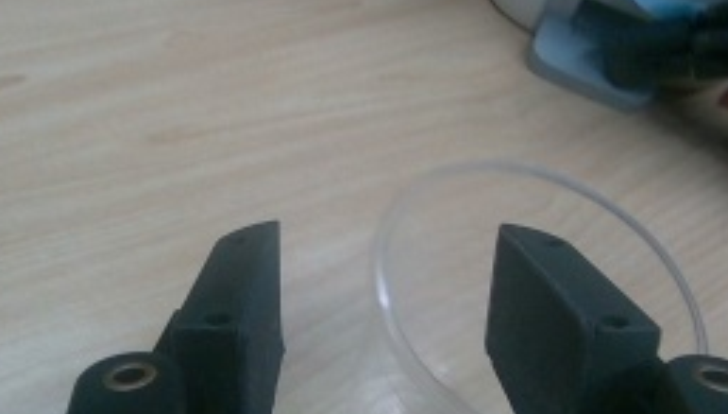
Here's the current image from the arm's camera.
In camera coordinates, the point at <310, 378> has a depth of 7.9 inches.
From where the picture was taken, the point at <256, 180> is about 9.9 inches away.
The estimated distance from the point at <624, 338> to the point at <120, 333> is 6.6 inches.
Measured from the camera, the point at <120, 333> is 7.7 inches away.
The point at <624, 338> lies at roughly 3.0 inches from the camera.
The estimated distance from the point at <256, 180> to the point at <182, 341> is 7.1 inches.
